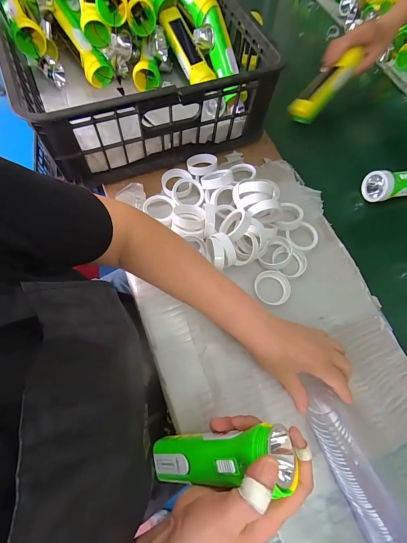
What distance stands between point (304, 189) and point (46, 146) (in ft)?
1.314

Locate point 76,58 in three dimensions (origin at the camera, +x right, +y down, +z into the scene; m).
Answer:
(-0.238, -0.400, 0.487)

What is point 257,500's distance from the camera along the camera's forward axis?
183mm

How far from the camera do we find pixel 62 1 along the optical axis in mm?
428

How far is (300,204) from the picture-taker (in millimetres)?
436

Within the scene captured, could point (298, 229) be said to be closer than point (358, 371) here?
No

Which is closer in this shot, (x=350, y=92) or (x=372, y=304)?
(x=372, y=304)

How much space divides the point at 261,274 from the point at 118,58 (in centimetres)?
47.1

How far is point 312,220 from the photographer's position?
432mm

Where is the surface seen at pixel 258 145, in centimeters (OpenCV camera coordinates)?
(10.4, -23.7, 49.1)

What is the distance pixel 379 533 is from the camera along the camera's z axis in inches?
10.61

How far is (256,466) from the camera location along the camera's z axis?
19.7cm

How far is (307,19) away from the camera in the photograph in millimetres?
679

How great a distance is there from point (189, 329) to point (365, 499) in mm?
267

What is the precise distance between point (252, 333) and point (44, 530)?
0.223 m

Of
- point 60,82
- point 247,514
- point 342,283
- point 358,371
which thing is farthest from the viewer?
point 60,82

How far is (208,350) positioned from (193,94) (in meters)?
0.346

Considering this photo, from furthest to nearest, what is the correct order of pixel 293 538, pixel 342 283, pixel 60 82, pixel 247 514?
pixel 60 82 → pixel 342 283 → pixel 293 538 → pixel 247 514

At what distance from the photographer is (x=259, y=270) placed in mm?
391

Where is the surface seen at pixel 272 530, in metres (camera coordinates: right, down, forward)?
(0.055, 0.208, 0.208)

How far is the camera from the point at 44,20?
1.409ft

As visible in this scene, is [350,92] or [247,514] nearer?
[247,514]

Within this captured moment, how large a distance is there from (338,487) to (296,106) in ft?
1.906
